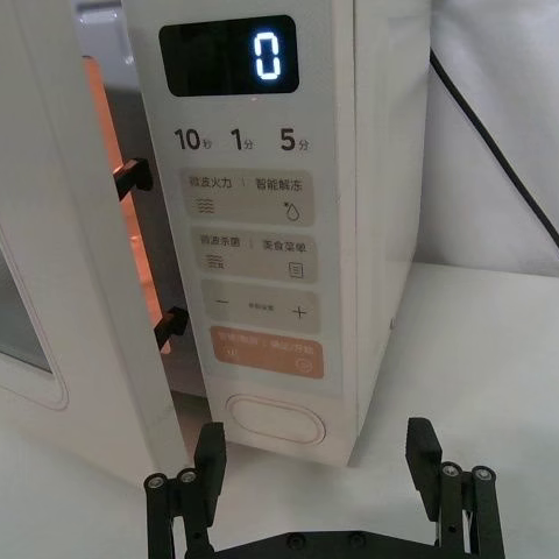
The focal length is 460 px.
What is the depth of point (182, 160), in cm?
18.9
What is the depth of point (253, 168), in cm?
18.0
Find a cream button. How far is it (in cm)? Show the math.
Pixel: (274, 419)
Endpoints: (228, 408), (324, 430)
Size in pixels = √((324 − 228)² + (430 − 408)²) = 98 px
Physical size ≈ 5.6 cm
Depth = focal length × physical size ÷ size in pixels = 460 × 5.6 ÷ 98 = 26.3 cm
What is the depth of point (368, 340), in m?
0.253
